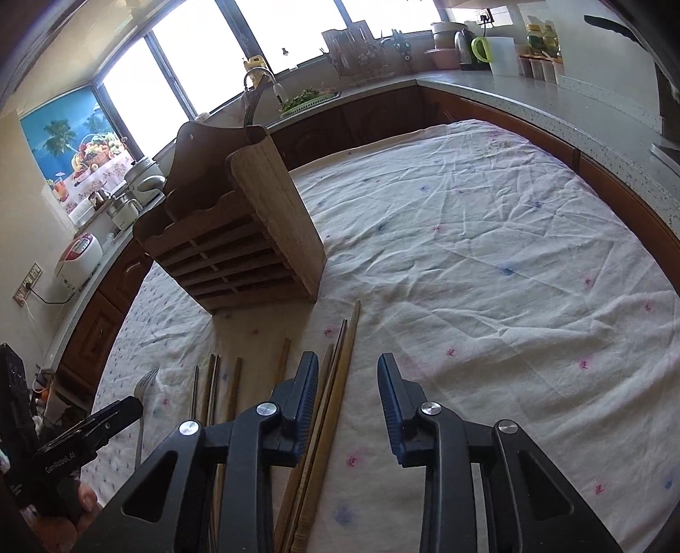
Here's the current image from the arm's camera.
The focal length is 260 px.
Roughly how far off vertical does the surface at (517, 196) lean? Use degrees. 90
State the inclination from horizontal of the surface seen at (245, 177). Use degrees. 88
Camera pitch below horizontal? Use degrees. 41
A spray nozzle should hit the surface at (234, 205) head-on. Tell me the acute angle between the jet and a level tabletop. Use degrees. 1
